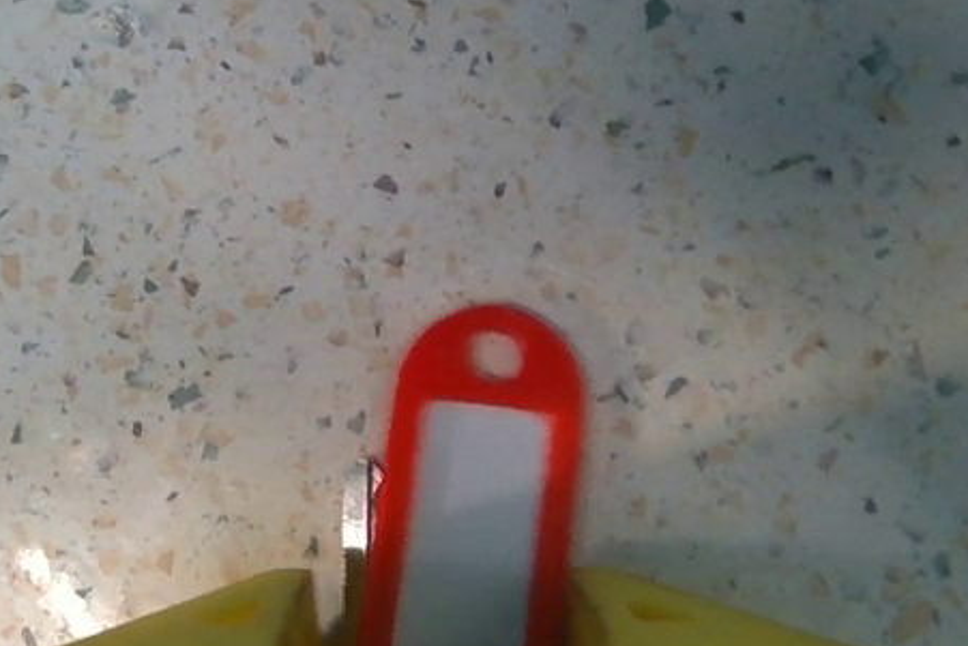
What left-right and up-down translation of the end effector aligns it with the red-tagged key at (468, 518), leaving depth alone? Shift 0.3 cm right and 0.7 cm up.
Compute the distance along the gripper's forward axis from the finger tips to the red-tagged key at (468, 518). Roughly 0.7 cm.
